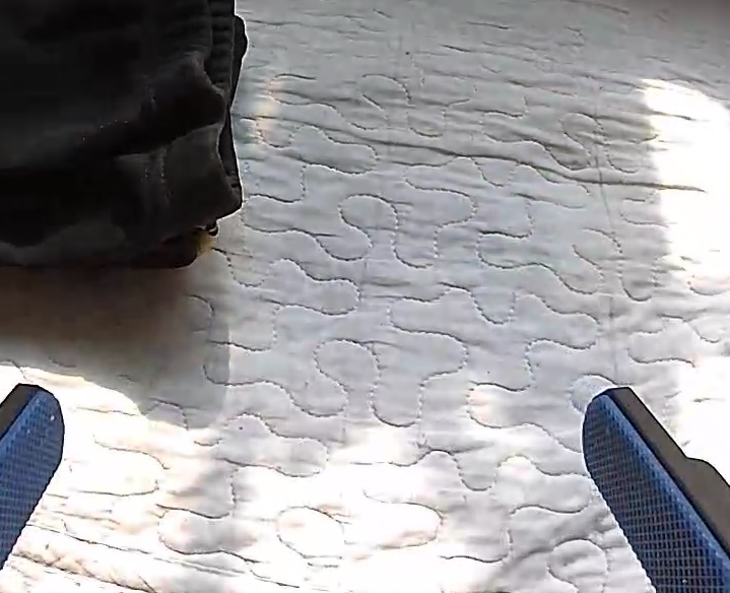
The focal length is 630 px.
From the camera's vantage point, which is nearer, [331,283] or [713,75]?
[331,283]

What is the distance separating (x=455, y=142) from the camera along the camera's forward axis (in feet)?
0.88

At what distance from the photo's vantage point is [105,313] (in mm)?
225

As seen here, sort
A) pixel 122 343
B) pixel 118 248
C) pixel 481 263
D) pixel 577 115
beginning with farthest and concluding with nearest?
pixel 577 115, pixel 481 263, pixel 122 343, pixel 118 248

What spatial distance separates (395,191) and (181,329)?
0.339 feet

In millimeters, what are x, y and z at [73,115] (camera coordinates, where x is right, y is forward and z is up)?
(-105, 201, 64)

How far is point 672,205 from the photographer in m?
0.26

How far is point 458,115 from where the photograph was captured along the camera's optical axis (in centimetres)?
27.2

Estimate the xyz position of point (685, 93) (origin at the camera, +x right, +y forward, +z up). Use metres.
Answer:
(0.175, 0.291, 0.102)

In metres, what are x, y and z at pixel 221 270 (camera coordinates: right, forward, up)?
(-0.056, 0.238, 0.010)

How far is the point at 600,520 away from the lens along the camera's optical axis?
20.5 centimetres

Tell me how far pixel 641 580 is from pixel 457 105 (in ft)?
0.71

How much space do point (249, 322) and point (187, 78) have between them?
0.302 ft

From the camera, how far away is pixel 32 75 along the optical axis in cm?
21.5

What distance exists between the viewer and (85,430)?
0.670 ft

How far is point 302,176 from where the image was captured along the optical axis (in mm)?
256

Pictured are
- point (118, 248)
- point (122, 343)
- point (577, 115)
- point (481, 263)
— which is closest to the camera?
point (118, 248)

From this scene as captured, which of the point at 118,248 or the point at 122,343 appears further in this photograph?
the point at 122,343

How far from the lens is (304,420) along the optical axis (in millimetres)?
215

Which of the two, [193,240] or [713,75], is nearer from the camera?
[193,240]

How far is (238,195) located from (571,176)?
15.4 centimetres

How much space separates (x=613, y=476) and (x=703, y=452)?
0.458ft

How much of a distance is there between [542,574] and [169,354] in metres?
0.16
